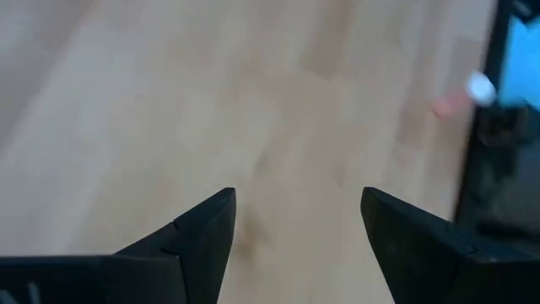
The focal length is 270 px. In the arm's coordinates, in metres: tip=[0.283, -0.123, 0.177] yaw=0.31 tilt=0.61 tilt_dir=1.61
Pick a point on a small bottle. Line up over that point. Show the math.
Small bottle: pixel (477, 93)
Where the gripper would land: (250, 213)
Gap right in the picture ≈ 0.225 m
Gap up in the picture ≈ 0.120 m
Picture right, in the arm's axes = (cos(yaw), sin(yaw)) = (cos(0.31), sin(0.31)) = (0.952, 0.305)
Picture up, in the arm's axes = (-sin(yaw), cos(yaw)) = (-0.305, 0.952)
Move = gap right × picture right + gap up × picture up = 0.225 × (0.952, 0.305) + 0.120 × (-0.305, 0.952) = (0.178, 0.183) m
Target = tip + move = (0.283, -0.123) + (0.178, 0.183) = (0.461, 0.060) m
Distance to move = √(0.178² + 0.183²) = 0.255 m
Lined up before the move (within 0.02 m)? 0.255 ≥ 0.02, so no
